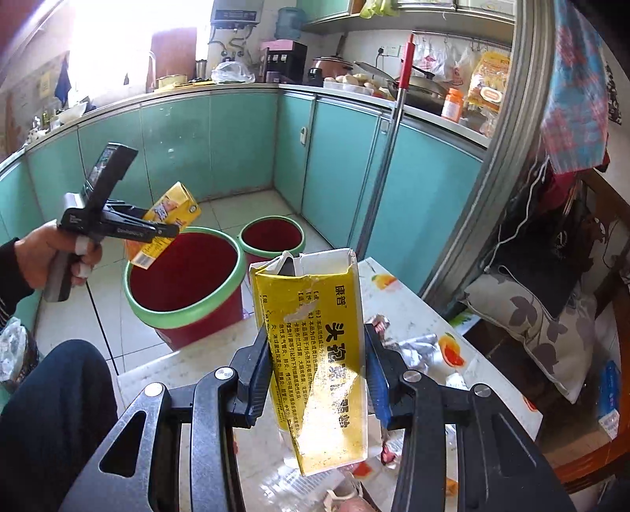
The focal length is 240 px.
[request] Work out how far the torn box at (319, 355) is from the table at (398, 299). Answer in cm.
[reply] 38.6 cm.
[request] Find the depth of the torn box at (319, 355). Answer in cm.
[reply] 9.2 cm.
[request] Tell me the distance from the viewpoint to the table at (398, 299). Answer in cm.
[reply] 44.3 cm.
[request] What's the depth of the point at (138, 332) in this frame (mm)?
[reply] 738 mm.
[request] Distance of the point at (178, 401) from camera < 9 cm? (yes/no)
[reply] Yes.
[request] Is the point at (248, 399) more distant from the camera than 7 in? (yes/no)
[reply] No.
